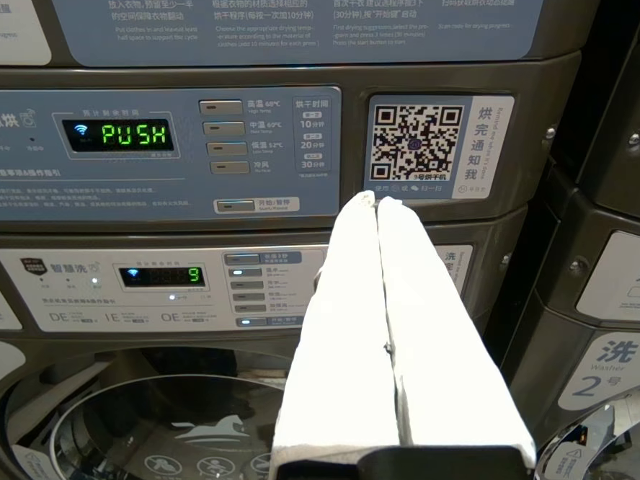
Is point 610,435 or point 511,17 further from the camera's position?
point 610,435

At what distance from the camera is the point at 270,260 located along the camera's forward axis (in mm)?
402

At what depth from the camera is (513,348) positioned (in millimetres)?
568

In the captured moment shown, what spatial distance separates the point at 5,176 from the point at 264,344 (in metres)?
0.265

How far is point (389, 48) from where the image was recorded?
0.292 meters

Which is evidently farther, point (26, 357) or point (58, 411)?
point (58, 411)

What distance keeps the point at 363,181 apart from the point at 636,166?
221 mm

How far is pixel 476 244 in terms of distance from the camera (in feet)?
1.344

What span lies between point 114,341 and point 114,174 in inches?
8.10

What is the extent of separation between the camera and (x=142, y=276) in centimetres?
41.2

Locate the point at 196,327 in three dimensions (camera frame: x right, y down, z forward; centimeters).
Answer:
(-11.9, 8.4, 45.6)

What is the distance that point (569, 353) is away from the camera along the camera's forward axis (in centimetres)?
50.9

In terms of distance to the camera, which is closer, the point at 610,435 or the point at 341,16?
the point at 341,16

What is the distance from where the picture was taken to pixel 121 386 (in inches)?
21.89

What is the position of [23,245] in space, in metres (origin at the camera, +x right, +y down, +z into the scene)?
(-0.246, 0.005, 0.396)

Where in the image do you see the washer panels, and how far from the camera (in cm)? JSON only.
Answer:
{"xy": [117, 148], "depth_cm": 33.1}

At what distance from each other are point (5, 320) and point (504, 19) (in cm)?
50.5

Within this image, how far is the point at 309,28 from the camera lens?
0.281 meters
